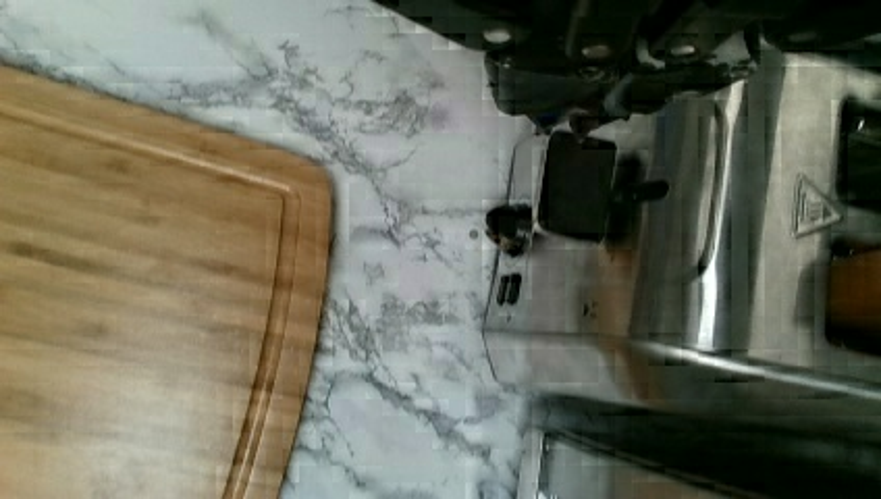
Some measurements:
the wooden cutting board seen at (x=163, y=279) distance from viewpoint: 32.0 cm.
